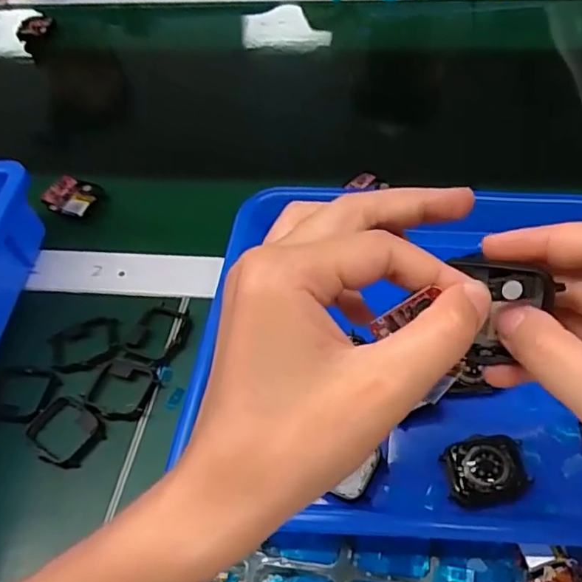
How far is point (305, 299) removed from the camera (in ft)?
0.553

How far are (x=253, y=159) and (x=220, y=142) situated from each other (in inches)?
4.83

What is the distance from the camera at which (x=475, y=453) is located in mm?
305

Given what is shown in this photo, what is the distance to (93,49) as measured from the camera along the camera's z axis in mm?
1415

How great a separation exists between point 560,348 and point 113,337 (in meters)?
0.333

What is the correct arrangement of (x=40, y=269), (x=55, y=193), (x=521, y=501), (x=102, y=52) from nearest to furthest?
(x=521, y=501) → (x=40, y=269) → (x=55, y=193) → (x=102, y=52)

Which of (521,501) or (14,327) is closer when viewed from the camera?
(521,501)

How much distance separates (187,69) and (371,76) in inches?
30.05

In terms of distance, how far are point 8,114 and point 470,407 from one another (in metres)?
1.239

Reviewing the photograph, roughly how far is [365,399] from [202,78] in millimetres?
1673

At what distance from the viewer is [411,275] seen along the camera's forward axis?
7.28 inches

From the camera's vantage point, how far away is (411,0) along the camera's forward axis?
0.663 m

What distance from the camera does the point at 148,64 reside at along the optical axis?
156.8 cm

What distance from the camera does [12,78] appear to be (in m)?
1.273

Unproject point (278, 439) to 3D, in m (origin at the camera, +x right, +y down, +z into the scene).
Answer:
(-0.003, 0.042, 0.162)

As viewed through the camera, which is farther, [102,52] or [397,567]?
[102,52]

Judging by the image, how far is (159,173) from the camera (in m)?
1.720

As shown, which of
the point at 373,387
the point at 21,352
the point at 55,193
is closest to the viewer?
the point at 373,387

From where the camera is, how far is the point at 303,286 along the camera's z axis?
168 millimetres

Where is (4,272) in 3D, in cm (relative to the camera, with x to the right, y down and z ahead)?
(-19.9, -1.1, 44.4)

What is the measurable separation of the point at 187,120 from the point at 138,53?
23.3 centimetres

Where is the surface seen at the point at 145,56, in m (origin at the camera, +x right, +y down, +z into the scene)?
(-0.353, -0.590, 1.554)

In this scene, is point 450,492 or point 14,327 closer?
point 450,492
